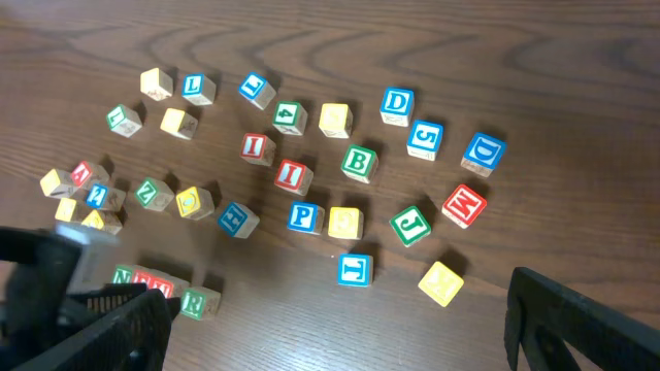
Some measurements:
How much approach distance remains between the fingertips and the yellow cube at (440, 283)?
Approx. 16.9 centimetres.
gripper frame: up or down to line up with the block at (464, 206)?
For pointing at the block at (464, 206), the required vertical shift in the gripper frame is down.
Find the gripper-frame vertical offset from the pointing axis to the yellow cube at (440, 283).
The TCP, moving up or down in gripper coordinates to center on the yellow cube at (440, 283), needs to go 13.9 centimetres down.
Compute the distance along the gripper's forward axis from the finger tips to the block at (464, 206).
Around 20.7 centimetres to go.
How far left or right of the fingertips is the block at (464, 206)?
12.8 centimetres to the right to line up with the block at (464, 206).
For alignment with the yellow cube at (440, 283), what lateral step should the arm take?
10.3 centimetres to the right, more or less.
